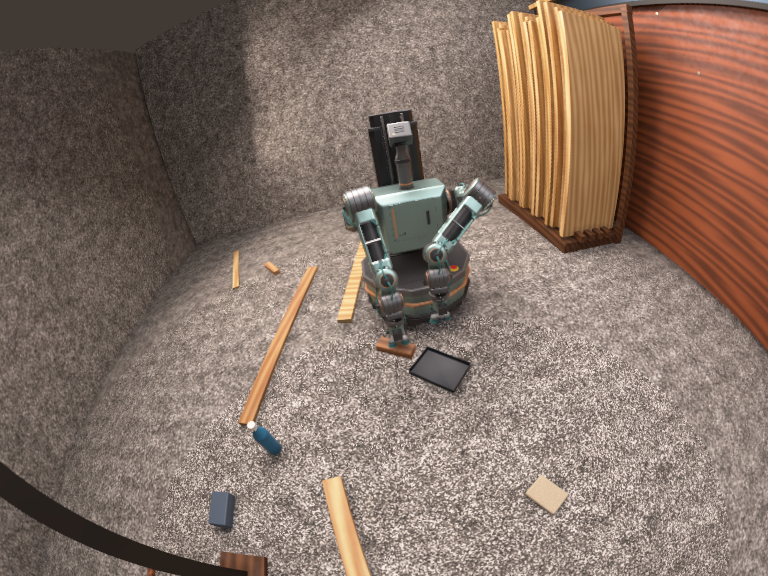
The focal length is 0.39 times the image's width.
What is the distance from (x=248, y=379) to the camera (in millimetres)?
1333

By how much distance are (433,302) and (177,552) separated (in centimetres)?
141.6

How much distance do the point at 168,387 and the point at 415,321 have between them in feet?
4.78

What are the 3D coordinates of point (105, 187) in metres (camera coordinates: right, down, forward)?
(-2.399, -0.866, 1.646)

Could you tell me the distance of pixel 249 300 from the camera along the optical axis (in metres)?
1.92

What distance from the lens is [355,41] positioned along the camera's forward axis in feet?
7.12

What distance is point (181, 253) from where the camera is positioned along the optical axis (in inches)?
111.50

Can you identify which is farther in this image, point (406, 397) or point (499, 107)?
point (499, 107)

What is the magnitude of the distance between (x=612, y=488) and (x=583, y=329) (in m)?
0.79

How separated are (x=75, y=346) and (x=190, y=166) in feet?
7.29

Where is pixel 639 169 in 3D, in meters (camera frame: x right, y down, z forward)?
(1.949, -0.904, 1.540)

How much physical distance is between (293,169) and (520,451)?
3053 millimetres

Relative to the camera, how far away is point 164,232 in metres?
2.54

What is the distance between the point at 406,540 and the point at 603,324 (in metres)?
1.31

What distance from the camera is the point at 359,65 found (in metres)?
2.32

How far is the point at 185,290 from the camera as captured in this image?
2245 mm

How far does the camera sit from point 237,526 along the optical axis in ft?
2.40

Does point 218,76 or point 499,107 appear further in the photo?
point 499,107

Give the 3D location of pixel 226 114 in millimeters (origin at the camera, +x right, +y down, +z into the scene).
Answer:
(-1612, -1776, 2378)

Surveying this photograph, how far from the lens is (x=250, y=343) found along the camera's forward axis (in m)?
1.55

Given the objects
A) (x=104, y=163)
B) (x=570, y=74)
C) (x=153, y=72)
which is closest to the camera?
(x=570, y=74)

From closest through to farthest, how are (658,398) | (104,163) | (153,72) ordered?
(658,398) → (104,163) → (153,72)

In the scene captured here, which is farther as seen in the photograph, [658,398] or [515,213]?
[515,213]
